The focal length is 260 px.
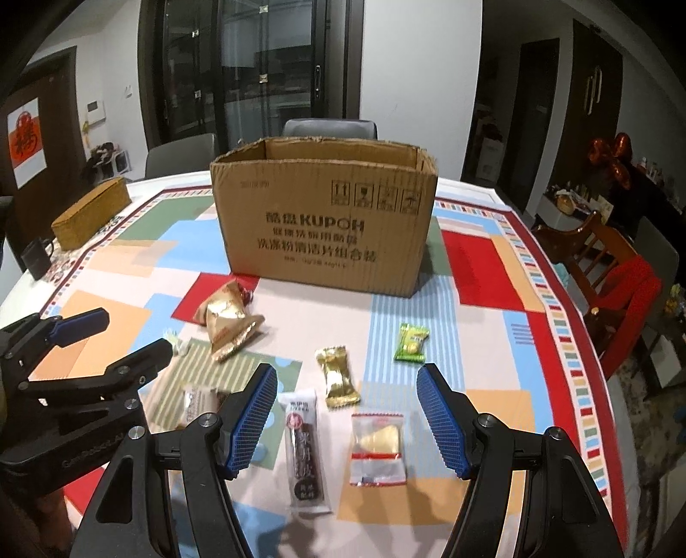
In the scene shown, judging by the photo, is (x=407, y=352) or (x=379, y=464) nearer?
(x=379, y=464)

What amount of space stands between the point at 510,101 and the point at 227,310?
379.6 centimetres

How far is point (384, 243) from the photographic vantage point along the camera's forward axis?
25.8 cm

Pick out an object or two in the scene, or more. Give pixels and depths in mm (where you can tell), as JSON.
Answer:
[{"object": "dark long bar", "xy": [307, 450], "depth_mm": 174}, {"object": "clear pack", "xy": [377, 449]}]

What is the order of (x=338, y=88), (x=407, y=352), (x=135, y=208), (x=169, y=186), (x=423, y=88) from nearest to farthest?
(x=407, y=352) → (x=135, y=208) → (x=169, y=186) → (x=423, y=88) → (x=338, y=88)

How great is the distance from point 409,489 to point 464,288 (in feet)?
0.83

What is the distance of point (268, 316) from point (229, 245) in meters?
0.10

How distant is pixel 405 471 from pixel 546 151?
2.86 meters

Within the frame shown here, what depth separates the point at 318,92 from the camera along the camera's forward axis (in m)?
1.14

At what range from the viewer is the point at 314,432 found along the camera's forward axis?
0.19 meters

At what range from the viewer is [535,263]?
378mm

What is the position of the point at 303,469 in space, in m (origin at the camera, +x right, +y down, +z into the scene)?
(-0.032, 0.127, 0.161)

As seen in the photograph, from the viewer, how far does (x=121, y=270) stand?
0.34m

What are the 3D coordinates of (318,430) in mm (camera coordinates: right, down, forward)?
(-24, 112, 198)

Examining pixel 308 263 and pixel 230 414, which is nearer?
pixel 230 414

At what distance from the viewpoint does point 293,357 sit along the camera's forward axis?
0.25 meters

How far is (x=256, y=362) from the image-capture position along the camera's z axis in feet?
0.80

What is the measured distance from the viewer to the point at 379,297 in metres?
0.31
